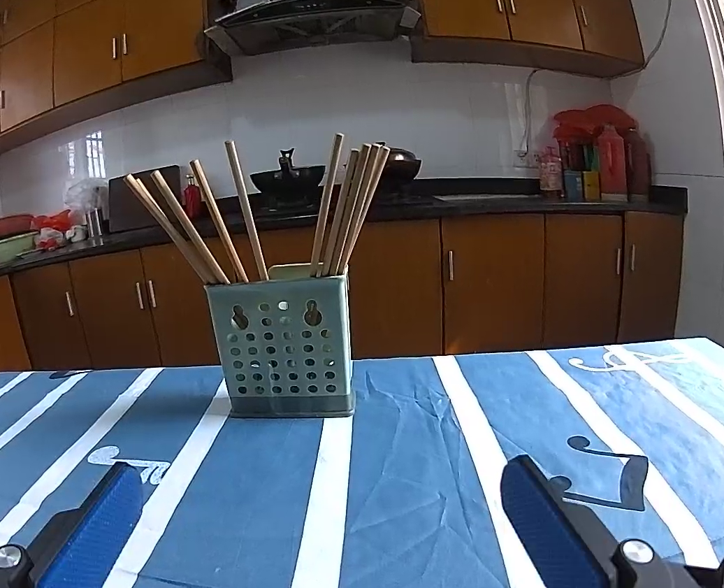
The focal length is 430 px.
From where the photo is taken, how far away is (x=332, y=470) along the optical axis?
0.330 meters

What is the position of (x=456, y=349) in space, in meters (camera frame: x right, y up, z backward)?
(0.371, -0.212, -1.648)

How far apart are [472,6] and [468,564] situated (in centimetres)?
195.4

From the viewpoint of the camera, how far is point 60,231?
6.306ft

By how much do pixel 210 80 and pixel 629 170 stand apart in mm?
2013

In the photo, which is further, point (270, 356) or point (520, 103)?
point (520, 103)

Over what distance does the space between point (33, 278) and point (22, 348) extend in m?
0.362

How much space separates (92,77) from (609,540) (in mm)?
2205

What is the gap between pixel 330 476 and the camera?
323mm

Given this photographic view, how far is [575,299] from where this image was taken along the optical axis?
159.9cm

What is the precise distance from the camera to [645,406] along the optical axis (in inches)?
15.19

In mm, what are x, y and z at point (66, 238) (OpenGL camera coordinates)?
(-1579, 346, -1925)

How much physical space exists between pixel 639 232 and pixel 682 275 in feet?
1.111

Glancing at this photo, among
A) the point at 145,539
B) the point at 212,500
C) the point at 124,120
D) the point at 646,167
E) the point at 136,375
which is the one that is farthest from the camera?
the point at 124,120

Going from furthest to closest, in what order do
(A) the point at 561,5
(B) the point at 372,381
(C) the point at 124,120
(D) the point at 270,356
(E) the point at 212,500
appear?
1. (C) the point at 124,120
2. (A) the point at 561,5
3. (B) the point at 372,381
4. (D) the point at 270,356
5. (E) the point at 212,500

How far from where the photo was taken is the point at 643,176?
168.3cm

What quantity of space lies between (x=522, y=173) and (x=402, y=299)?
1.029 meters

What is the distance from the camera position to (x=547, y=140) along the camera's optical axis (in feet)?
6.556

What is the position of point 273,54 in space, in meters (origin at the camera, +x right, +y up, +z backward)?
(-0.409, 1.206, -1.891)

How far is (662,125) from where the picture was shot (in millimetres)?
1560

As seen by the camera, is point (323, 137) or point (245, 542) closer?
point (245, 542)

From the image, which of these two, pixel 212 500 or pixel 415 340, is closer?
pixel 212 500

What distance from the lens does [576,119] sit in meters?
1.847
